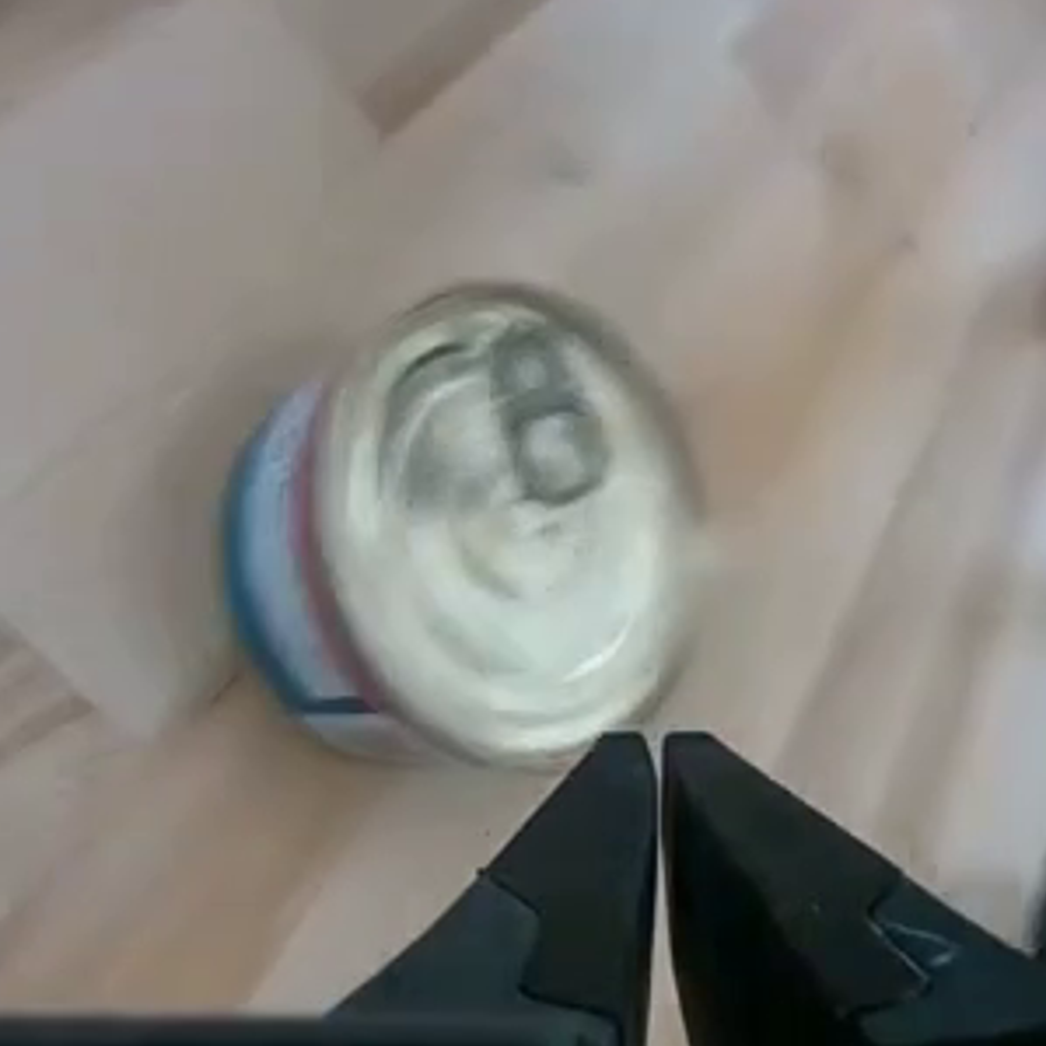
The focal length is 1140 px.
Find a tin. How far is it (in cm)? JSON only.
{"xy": [463, 495], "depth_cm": 18.9}
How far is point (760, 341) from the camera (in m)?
0.32
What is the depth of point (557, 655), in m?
0.20
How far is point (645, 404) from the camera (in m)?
0.22
